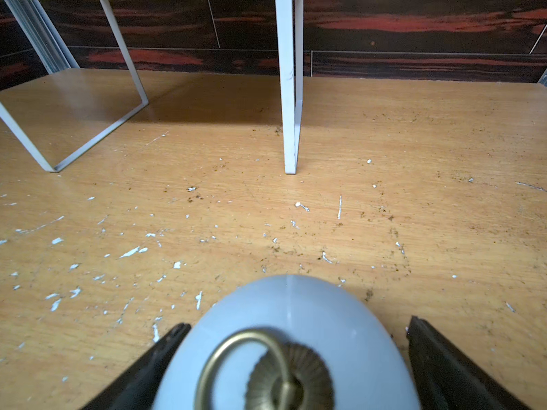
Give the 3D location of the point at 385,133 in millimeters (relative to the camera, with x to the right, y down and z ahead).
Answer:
(162, -96, 314)

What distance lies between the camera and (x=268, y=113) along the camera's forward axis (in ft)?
1.267

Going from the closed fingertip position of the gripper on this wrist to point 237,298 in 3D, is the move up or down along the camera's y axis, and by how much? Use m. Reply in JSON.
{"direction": "up", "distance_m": 0.021}

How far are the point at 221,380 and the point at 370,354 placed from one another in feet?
0.131

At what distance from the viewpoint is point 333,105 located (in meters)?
0.392

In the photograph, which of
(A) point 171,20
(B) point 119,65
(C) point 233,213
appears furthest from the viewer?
(B) point 119,65

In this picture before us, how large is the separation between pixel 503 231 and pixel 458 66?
0.457 m

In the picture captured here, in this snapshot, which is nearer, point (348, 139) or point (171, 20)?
point (348, 139)

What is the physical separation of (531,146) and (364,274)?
31.0cm

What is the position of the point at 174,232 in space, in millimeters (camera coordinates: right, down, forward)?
(-89, 23, 218)

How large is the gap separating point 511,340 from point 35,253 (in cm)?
36.4

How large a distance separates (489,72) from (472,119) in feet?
0.819

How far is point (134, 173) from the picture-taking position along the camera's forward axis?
290mm

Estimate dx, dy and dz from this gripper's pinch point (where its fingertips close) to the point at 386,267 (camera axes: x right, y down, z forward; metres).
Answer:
(0.079, -0.004, 0.078)

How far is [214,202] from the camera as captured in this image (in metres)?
0.243

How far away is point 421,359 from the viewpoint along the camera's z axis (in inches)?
3.12

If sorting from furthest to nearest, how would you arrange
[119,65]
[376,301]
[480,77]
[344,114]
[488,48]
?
1. [119,65]
2. [480,77]
3. [488,48]
4. [344,114]
5. [376,301]

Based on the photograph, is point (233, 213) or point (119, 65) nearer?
point (233, 213)

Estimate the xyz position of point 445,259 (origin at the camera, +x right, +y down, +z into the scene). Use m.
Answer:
(0.139, 0.041, 0.172)

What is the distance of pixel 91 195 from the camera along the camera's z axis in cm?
26.7

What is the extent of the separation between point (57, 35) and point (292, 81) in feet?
2.600

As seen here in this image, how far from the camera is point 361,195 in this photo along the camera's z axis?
0.231m

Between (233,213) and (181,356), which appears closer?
(181,356)

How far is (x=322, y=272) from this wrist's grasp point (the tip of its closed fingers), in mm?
85

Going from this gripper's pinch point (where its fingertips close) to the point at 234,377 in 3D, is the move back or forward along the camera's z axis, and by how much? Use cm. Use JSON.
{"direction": "back", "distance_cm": 3.5}

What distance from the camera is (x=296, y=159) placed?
0.854 ft

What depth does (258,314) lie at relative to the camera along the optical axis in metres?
0.070
